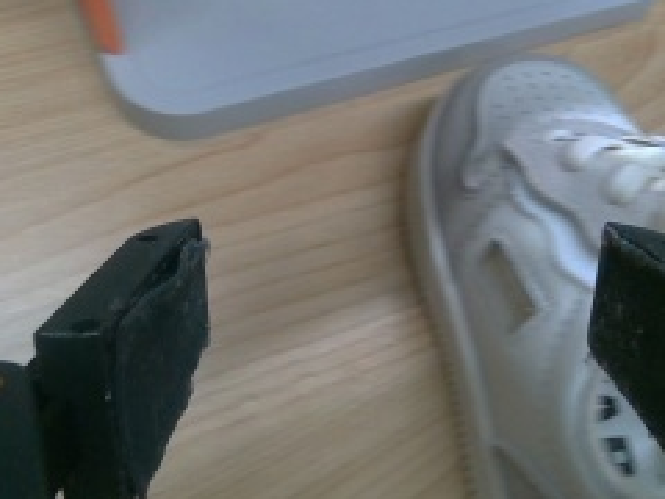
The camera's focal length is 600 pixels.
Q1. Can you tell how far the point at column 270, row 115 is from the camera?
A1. Maybe 7.7 in.

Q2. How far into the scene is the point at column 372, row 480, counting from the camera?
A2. About 6.0 in from the camera.

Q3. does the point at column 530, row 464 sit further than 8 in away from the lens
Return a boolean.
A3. False

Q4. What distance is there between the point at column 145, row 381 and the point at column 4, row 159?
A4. About 5.1 in apart.

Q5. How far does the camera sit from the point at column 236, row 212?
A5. About 7.1 in from the camera.

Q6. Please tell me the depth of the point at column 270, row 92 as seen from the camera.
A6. About 7.5 in from the camera.

